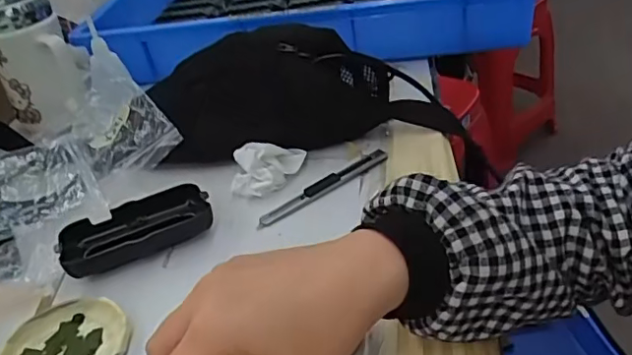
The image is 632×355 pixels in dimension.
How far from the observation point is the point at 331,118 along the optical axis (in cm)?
49.8

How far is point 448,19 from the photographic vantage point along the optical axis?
585 millimetres

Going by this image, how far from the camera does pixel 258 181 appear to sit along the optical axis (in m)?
0.466

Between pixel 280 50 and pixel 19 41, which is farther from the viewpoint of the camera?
pixel 19 41

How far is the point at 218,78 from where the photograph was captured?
513mm

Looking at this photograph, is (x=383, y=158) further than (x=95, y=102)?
No

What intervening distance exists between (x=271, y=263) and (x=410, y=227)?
0.249ft

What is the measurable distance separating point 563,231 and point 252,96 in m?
0.296

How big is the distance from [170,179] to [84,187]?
0.234ft

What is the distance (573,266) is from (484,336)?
0.216 ft

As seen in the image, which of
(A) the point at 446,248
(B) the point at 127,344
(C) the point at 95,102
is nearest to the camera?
(A) the point at 446,248

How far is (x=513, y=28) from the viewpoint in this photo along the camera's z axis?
0.599 metres

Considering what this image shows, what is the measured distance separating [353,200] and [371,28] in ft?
0.824

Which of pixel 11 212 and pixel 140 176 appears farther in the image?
pixel 140 176

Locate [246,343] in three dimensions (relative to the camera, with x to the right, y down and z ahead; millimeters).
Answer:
(-31, 75, 250)

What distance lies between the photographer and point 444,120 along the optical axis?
51.5 cm

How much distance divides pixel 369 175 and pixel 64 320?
10.08 inches

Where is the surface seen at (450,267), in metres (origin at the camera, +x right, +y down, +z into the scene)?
(0.067, 0.045, 0.274)

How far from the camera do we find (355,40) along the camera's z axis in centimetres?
63.3

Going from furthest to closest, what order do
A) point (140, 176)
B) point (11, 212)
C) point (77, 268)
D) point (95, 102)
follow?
point (95, 102), point (140, 176), point (11, 212), point (77, 268)

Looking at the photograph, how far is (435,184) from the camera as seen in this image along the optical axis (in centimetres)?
28.1

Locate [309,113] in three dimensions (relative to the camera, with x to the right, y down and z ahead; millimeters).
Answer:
(-6, -57, 496)

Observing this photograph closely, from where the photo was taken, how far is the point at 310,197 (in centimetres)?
45.1
